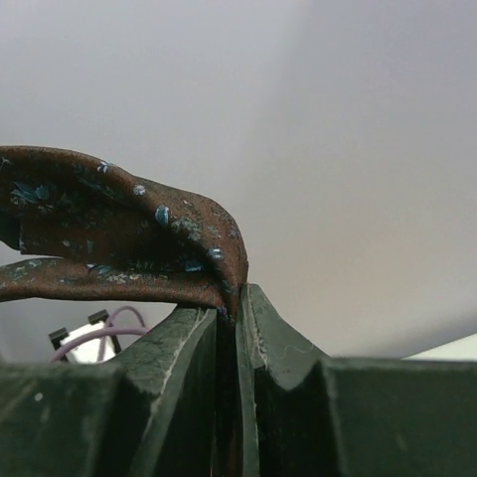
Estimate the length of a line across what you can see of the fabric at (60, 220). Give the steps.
Physical size: about 4.9 cm
Endpoints: (60, 149), (61, 299)
Size in the image = sqrt((61 - 60)^2 + (299 - 149)^2) = 150 px
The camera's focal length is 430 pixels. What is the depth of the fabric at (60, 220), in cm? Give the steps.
Distance = focal length * physical size / size in the image = 430 * 4.9 / 150 = 14.0 cm
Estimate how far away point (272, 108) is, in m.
0.726
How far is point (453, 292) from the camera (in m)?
0.952
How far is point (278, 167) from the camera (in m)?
0.765
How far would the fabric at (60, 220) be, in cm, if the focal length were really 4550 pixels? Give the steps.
Distance = focal length * physical size / size in the image = 4550 * 4.9 / 150 = 148.6 cm
